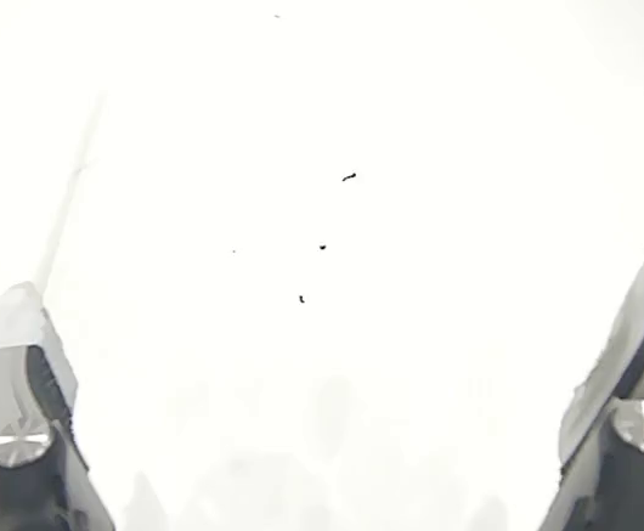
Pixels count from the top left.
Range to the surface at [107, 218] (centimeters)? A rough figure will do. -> 25
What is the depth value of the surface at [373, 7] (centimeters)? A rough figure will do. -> 37
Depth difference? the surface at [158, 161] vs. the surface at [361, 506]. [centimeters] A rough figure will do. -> 7
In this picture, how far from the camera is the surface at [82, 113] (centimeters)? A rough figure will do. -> 28
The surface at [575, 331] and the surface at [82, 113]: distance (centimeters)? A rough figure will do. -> 25
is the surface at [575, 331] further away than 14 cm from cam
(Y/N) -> Y.
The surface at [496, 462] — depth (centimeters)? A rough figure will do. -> 22
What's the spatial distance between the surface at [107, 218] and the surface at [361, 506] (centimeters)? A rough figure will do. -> 16
